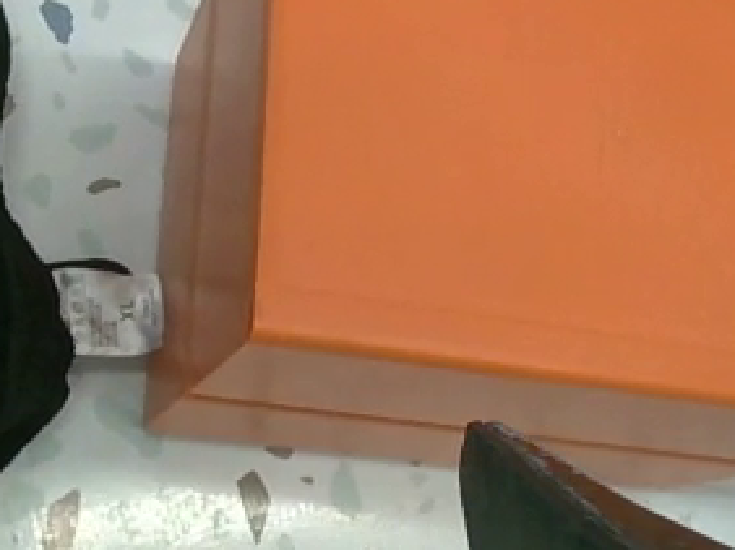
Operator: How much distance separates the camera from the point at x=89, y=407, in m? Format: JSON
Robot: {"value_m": 0.375}
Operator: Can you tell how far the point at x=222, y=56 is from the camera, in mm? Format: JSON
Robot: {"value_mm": 337}
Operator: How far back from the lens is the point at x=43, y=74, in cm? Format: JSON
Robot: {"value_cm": 40.9}
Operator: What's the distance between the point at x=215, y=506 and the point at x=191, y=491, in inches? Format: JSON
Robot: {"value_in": 0.4}
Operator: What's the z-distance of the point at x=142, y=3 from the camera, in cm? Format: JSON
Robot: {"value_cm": 43.8}
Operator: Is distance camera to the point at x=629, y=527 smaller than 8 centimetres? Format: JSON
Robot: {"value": false}
